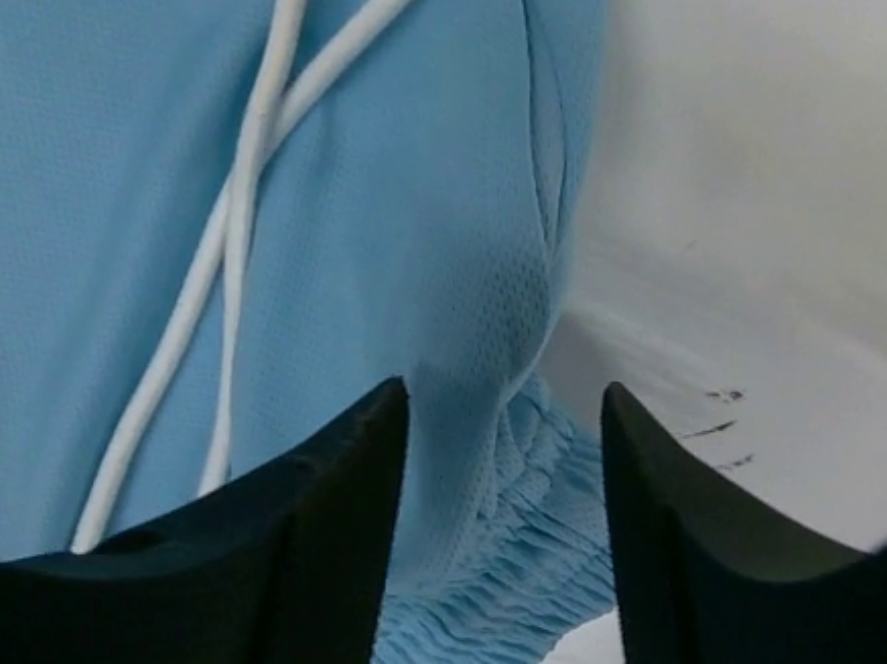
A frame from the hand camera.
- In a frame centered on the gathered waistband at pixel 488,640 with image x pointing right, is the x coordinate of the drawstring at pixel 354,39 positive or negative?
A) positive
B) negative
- B) negative
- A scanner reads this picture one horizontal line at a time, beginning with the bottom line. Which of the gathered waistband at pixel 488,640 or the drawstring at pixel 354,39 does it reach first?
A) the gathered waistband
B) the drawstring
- A) the gathered waistband
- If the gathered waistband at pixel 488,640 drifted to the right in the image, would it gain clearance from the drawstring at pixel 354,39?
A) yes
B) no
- A) yes
